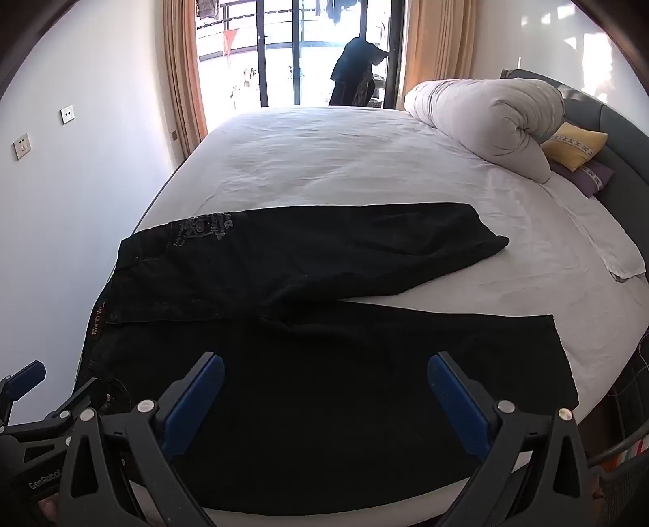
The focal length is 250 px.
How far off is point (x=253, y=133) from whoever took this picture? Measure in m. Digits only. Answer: 0.785
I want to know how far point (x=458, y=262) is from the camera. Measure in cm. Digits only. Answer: 37.4
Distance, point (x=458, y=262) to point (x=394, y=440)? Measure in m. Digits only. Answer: 0.296
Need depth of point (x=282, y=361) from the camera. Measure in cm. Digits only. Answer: 26.7
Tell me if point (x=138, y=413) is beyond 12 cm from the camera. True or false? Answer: false
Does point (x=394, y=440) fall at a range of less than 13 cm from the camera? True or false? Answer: false
